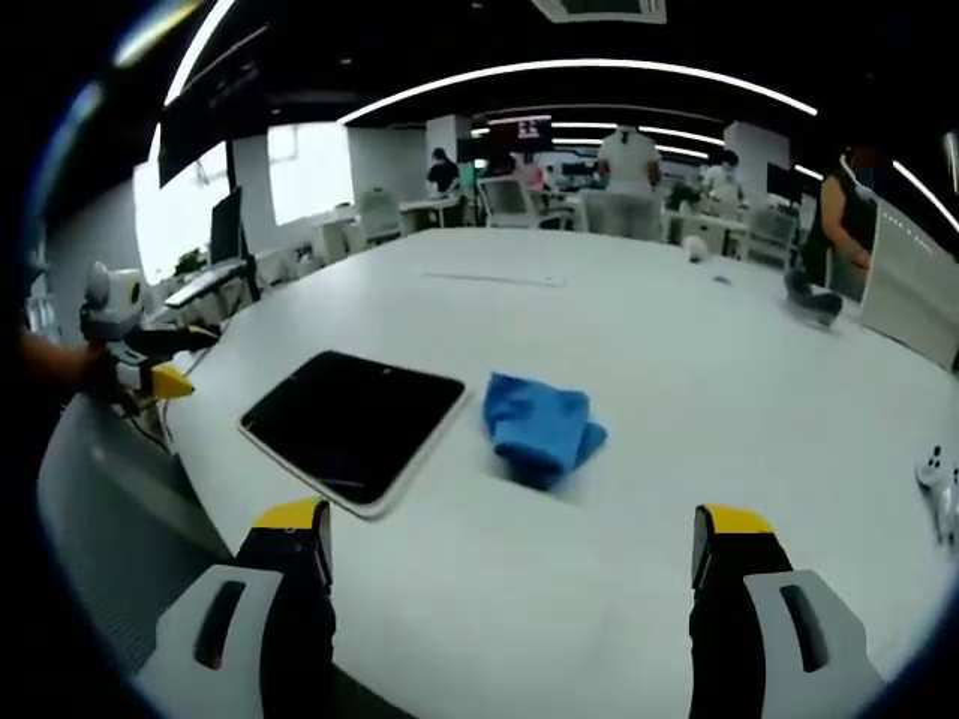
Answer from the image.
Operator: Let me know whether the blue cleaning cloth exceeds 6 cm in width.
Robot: Yes
